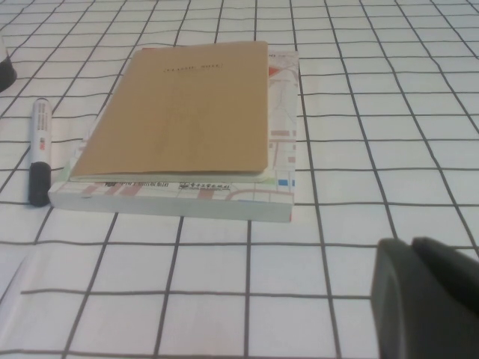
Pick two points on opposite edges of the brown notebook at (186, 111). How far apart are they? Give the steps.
Actual size: about 14.0 cm
Edge pixels: (105, 111), (267, 111)
Size in the image = 267 - 105 = 162 px
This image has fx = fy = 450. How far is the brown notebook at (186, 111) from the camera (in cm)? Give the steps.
Distance = focal length * actual size / size in the image = 450 * 14.0 / 162 = 38.9 cm
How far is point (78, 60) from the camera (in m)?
0.52
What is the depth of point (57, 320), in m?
0.26
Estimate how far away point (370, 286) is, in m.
0.27
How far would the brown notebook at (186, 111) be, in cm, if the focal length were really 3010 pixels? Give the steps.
Distance = focal length * actual size / size in the image = 3010 * 14.0 / 162 = 260.1 cm
